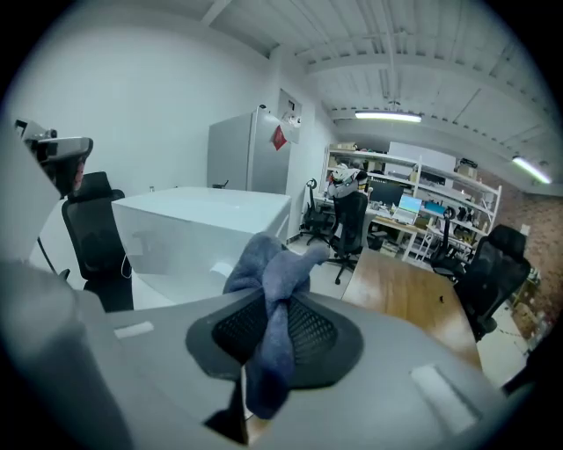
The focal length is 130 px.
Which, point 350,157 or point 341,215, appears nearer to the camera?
point 341,215

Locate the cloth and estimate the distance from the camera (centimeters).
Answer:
(272, 304), 9.4 centimeters

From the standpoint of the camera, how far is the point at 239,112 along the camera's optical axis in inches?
44.54

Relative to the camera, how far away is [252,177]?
812 millimetres

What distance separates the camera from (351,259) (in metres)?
1.739

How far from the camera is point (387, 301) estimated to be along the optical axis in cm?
35.8

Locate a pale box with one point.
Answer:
(203, 233)

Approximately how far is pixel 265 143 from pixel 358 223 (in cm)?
110.8

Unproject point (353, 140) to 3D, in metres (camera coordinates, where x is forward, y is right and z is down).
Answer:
(3.010, 1.966, -2.271)

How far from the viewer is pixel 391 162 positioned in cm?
218.6

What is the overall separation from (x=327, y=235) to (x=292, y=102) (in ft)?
7.460

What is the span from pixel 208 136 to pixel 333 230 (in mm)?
1705

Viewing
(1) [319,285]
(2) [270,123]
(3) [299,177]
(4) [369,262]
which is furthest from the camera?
(3) [299,177]

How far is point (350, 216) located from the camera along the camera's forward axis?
1308mm

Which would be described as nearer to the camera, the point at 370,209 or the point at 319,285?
the point at 319,285

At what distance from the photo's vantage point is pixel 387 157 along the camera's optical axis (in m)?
2.088

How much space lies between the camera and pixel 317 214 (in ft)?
7.211

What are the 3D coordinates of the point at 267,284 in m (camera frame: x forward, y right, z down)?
(0.096, -0.010, 0.047)

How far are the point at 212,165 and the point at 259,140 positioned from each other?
49.7cm
